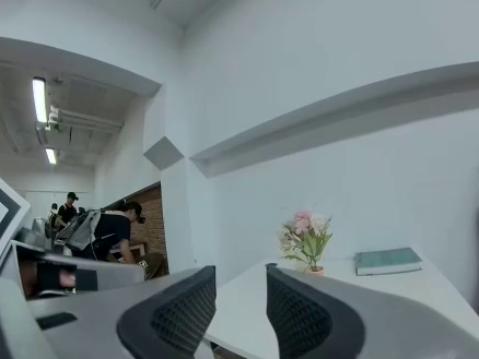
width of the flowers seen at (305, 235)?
Looks like 13.6 cm.
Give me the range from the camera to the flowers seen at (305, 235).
Around 42.0 cm.
